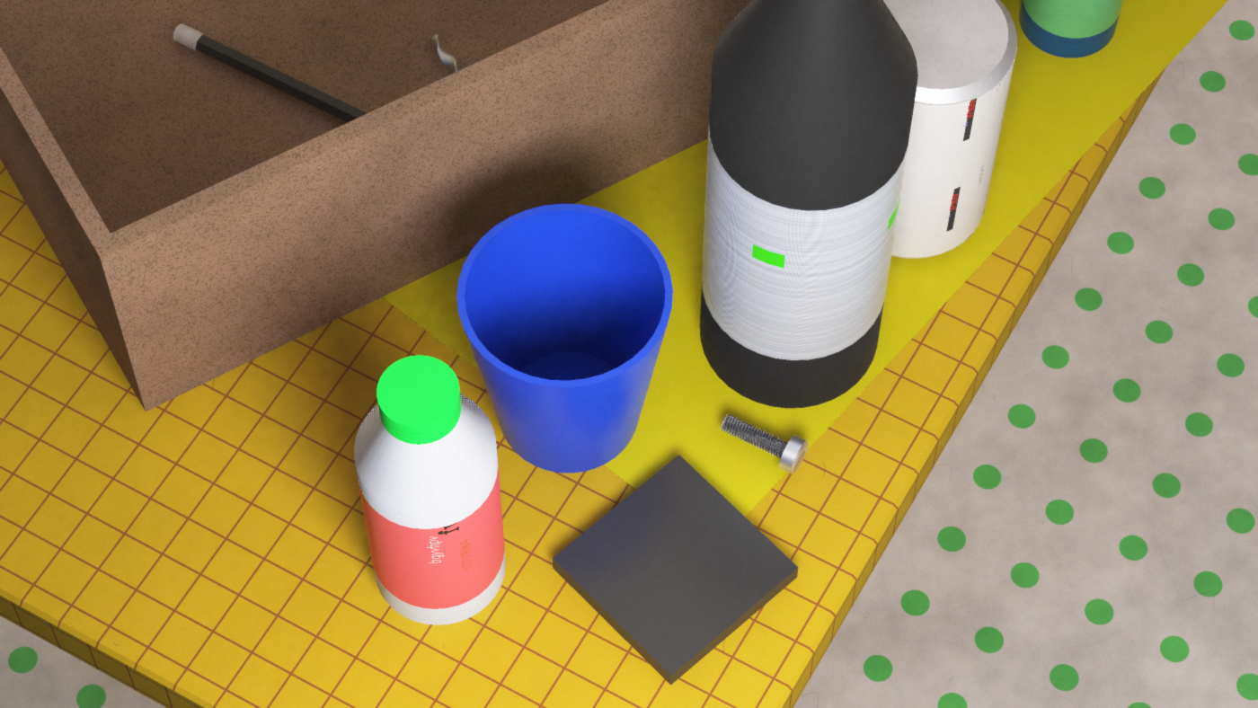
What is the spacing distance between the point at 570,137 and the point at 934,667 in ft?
2.678

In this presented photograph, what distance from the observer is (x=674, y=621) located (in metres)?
1.123

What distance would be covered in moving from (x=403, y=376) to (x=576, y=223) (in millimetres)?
132

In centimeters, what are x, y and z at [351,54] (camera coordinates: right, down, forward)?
(-12.5, -13.5, 127.2)

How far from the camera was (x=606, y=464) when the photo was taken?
3.837ft

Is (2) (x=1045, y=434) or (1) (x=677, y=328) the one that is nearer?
(1) (x=677, y=328)

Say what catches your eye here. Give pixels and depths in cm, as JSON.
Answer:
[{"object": "tile", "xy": [675, 569], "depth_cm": 113.5}, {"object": "cup", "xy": [566, 327], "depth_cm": 118.0}]

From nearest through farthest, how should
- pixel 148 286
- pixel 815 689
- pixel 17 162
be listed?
1. pixel 148 286
2. pixel 17 162
3. pixel 815 689

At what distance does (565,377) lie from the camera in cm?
118.6

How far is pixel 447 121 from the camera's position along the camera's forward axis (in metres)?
1.132

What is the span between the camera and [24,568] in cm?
114.5

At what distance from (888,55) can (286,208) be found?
0.841 ft

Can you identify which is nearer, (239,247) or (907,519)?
(239,247)

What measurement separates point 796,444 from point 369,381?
0.598 ft

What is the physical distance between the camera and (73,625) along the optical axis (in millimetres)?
1132

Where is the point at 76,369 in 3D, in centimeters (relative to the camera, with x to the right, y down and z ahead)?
(-23.3, 0.7, 119.2)

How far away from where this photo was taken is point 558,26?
113.5 centimetres

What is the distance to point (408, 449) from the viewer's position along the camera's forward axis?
1.033 metres
